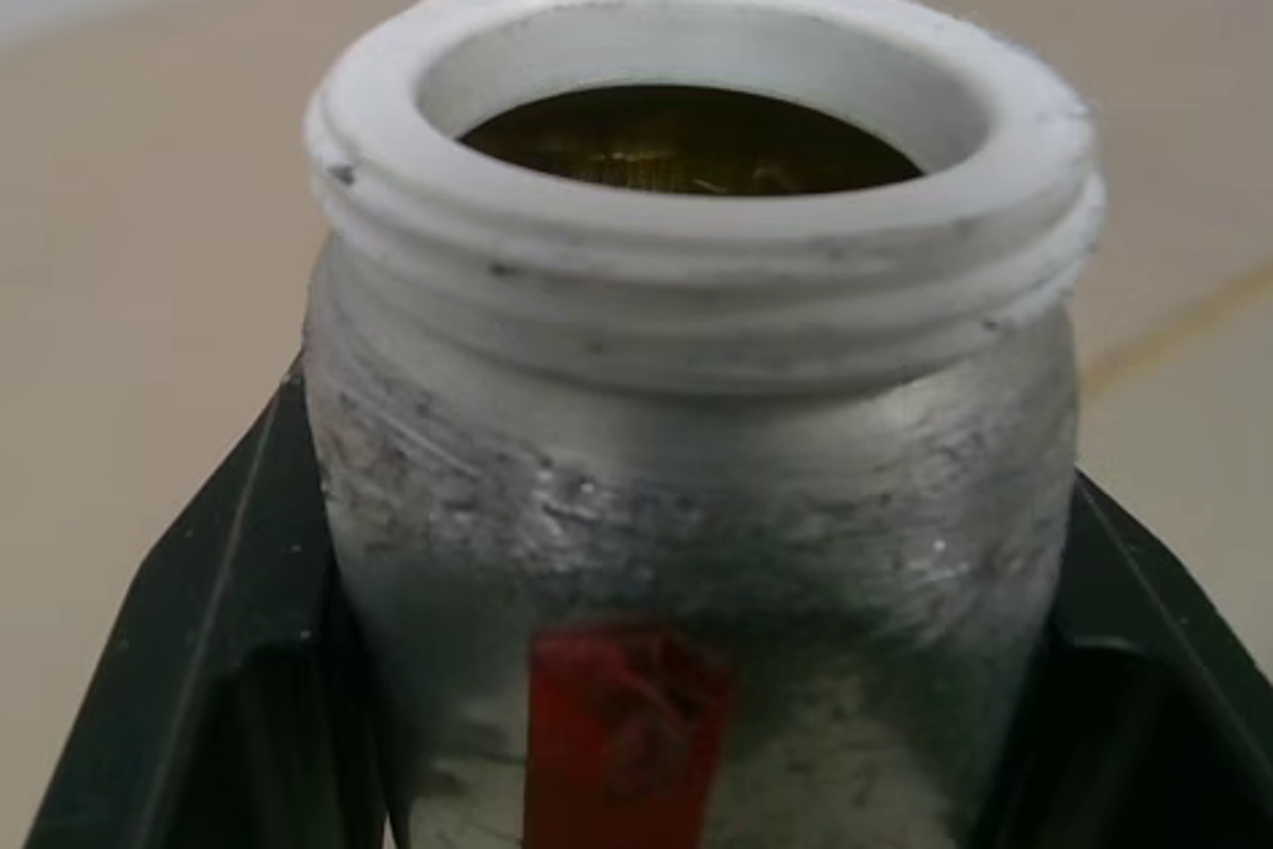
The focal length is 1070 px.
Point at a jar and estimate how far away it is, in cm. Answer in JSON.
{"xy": [764, 415], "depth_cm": 5.3}
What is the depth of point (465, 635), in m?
0.058
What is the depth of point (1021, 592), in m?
0.060
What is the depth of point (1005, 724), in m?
0.063
